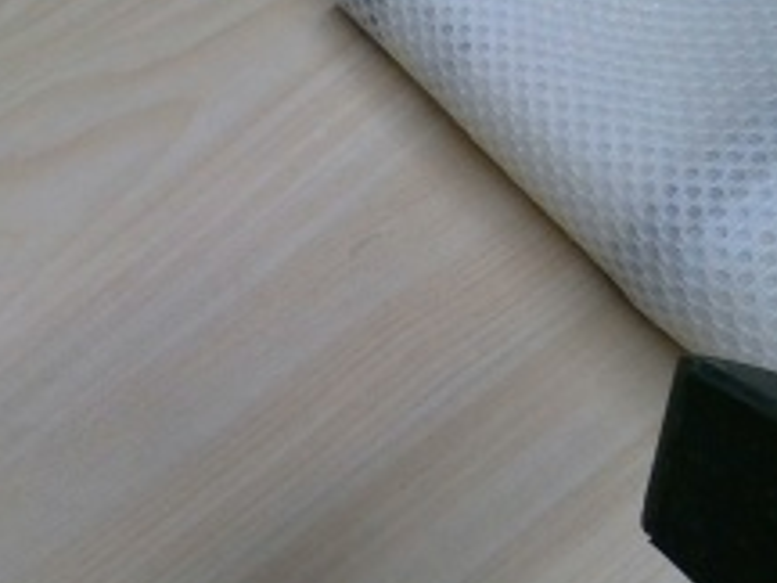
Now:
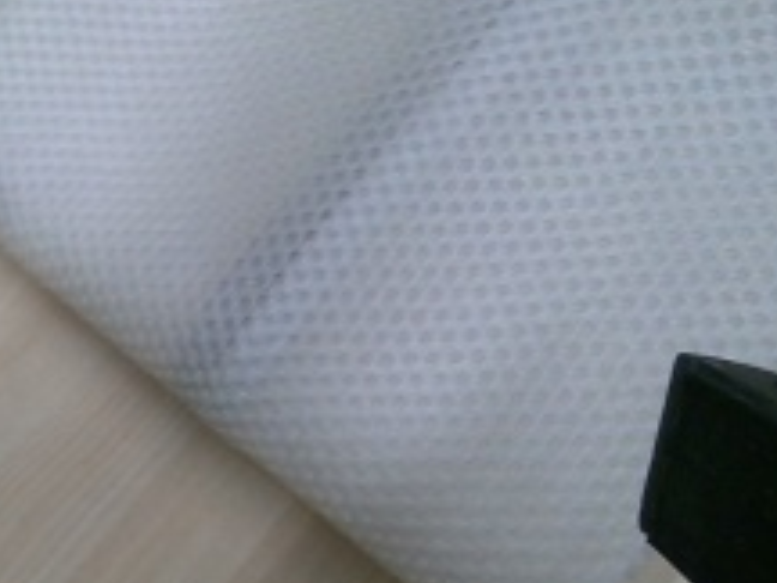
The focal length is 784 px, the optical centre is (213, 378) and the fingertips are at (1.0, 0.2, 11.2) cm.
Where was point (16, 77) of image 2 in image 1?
out of view
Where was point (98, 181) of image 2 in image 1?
[560, 50]
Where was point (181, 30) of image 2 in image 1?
out of view
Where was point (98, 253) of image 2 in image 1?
[547, 125]
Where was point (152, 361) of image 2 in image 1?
[586, 235]
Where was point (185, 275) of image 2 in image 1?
[646, 156]
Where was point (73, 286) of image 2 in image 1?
[509, 149]
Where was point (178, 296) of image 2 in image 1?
[632, 177]
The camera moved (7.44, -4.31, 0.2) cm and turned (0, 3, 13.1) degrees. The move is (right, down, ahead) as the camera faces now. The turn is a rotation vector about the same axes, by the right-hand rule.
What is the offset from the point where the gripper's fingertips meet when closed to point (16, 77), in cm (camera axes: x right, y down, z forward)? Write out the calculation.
Same point in image 1: out of view, so can't triangulate
Estimated depth ≈ 19.7 cm
Right of the camera = (x - centre x) * depth / focal length = (16 - 213) * 19.7 / 784 = -5.0 cm
Down from the camera = (y - centre y) * depth / focal length = (77 - 378) * 19.7 / 784 = -7.6 cm
From the fingertips = (right, down, depth) - fingertips = (-5.0, -7.6, 19.7) - (1.0, 0.2, 11.2) = (-6.0, -7.8, 8.5) cm
Between the fingers? no
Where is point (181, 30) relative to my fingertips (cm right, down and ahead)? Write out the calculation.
Same point in image 1: out of view, so can't triangulate
Estimated depth ≈ 19.9 cm
Right of the camera = (x - centre x) * depth / focal length = (181 - 213) * 19.9 / 784 = -0.8 cm
Down from the camera = (y - centre y) * depth / focal length = (30 - 378) * 19.9 / 784 = -8.8 cm
From the fingertips = (right, down, depth) - fingertips = (-0.8, -8.8, 19.9) - (1.0, 0.2, 11.2) = (-1.8, -9.0, 8.7) cm
Between the fingers? no
